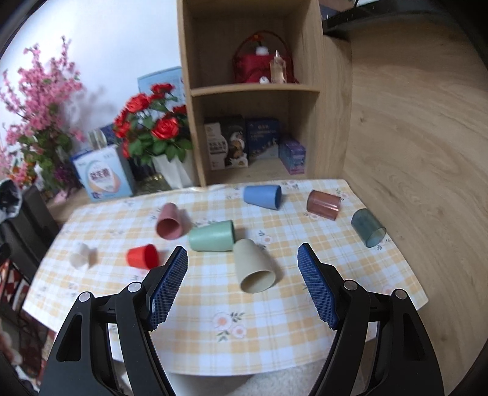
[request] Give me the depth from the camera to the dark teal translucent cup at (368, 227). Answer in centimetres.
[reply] 39.5 cm
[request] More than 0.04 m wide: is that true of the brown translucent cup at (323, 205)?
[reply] yes
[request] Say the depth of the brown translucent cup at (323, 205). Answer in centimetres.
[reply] 49.8 cm
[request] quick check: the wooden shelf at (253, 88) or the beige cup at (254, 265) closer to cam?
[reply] the beige cup
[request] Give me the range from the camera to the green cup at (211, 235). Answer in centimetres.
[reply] 41.7 cm
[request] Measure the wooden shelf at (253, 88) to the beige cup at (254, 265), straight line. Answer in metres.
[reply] 0.480 m
